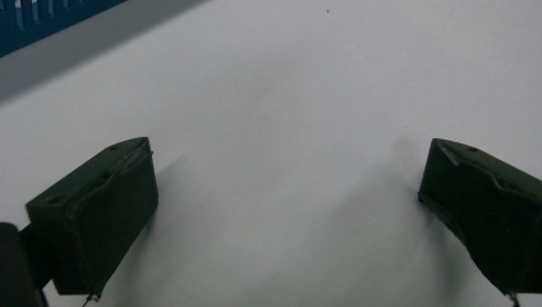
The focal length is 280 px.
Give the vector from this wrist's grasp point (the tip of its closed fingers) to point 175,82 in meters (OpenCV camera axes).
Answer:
(-0.049, -0.037, 0.002)

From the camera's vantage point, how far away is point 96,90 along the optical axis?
11.3 cm

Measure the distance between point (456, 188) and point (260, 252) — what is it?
0.060 meters

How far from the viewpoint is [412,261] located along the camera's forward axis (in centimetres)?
8.8

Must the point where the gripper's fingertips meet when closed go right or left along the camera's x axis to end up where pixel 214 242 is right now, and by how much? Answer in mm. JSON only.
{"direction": "left", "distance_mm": 28}

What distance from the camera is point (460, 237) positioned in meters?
0.074

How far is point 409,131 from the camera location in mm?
107

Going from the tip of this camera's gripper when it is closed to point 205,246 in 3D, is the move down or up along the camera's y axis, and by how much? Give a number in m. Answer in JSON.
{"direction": "down", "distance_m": 0.022}

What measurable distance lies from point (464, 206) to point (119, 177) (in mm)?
88

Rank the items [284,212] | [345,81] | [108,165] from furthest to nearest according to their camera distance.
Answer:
[345,81] > [284,212] > [108,165]

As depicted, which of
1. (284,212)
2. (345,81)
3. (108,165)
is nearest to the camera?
(108,165)

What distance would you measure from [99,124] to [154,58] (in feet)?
0.120

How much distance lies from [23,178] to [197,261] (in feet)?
0.230

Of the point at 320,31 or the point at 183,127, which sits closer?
the point at 183,127

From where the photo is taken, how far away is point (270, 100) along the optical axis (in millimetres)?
112

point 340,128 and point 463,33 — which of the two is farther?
point 463,33

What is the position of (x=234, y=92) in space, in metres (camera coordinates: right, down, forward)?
(-0.015, -0.025, 0.113)

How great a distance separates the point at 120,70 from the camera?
0.117 metres

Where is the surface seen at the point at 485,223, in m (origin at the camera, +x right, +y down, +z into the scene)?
(0.051, 0.017, 0.066)

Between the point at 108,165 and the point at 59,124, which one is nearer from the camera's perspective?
the point at 108,165

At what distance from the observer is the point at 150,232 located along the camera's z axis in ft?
0.299

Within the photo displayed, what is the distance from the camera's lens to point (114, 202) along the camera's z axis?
6.7 centimetres

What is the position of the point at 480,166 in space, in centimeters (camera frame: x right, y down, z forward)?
(5.1, 0.3, 6.7)

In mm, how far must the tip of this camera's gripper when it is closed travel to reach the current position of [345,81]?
44

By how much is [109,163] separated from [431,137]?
0.109m

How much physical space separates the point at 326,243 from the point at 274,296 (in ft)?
0.075

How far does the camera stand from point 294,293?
0.084m
